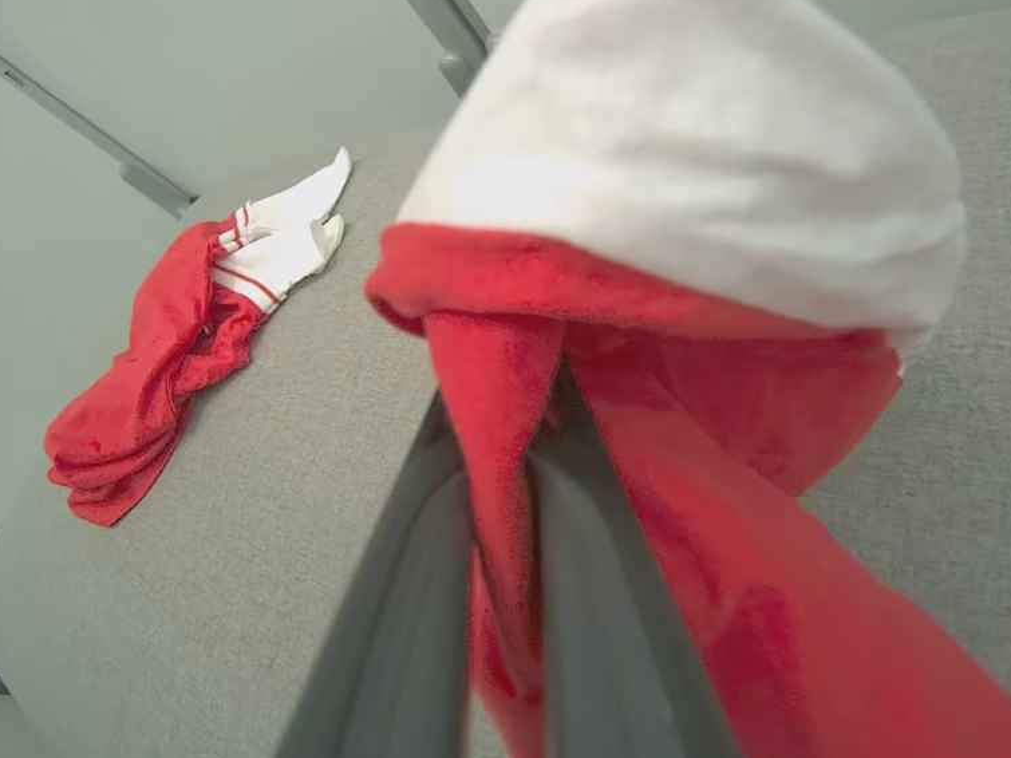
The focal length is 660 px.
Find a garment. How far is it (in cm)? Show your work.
Pixel: (232, 264)
Endpoints: (66, 486), (309, 176)
Size in pixels = √((309 - 66)² + (486 - 176)²) = 394 px
Actual size ≈ 28.4 cm
Depth = focal length · actual size / size in pixels = 660 · 28.4 / 394 = 47.6 cm
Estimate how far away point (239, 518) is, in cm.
36.6
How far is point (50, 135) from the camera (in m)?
1.24
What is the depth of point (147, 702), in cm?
35.8
